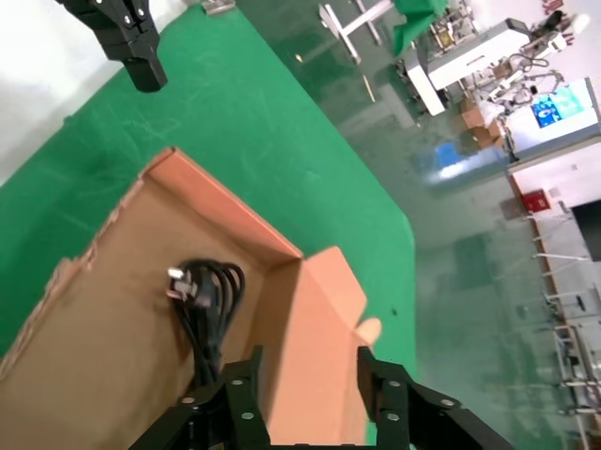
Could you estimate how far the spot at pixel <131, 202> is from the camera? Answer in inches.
Around 12.8 in.
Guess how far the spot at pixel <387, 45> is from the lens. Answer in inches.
Around 141.3 in.
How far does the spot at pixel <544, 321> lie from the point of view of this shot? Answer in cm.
Around 438.4 cm.
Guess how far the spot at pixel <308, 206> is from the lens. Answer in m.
Around 0.522 m.
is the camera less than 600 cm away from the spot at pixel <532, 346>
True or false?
True.
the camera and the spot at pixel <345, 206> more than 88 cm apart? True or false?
False.
